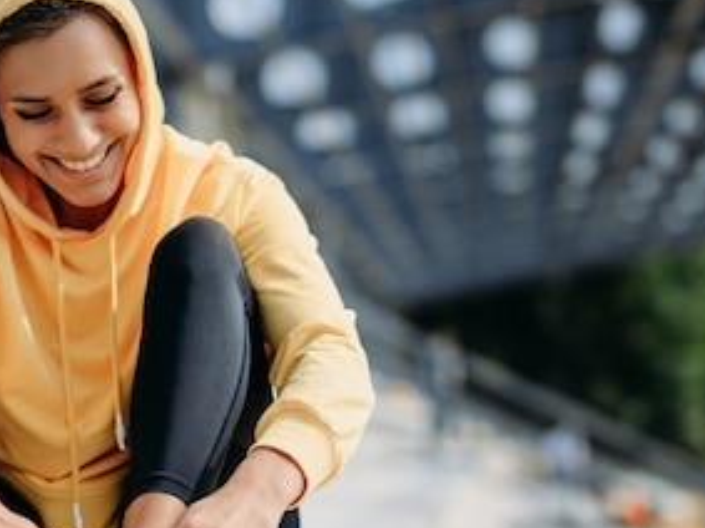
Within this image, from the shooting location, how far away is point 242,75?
14855 mm

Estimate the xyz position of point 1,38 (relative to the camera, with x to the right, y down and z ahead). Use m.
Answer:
(-0.41, -0.26, 1.81)

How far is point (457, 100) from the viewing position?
1722 centimetres

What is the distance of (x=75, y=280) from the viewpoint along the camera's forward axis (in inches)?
76.4

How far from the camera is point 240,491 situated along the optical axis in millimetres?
1675

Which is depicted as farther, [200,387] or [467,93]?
[467,93]

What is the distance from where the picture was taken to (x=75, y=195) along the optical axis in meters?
1.89

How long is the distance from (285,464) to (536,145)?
19762mm

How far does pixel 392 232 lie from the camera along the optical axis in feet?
91.2

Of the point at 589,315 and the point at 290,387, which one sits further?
the point at 589,315

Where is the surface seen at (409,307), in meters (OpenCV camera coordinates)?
(1.62, 1.24, 44.15)

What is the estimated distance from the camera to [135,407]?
5.97 ft

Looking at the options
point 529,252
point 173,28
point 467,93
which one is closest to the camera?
point 173,28

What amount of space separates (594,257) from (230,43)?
28099mm

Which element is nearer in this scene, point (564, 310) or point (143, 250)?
point (143, 250)

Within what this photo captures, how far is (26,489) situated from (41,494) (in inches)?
1.0

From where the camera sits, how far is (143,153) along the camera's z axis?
1.92m

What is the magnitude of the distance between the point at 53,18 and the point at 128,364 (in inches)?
17.3

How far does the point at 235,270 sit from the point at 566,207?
27.5m

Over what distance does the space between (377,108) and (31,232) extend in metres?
14.8

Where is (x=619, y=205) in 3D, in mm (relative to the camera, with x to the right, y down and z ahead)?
(5125, -1119, 30096)

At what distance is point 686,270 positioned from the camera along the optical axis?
41107mm

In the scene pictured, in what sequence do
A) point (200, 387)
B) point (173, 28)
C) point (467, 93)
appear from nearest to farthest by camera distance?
1. point (200, 387)
2. point (173, 28)
3. point (467, 93)
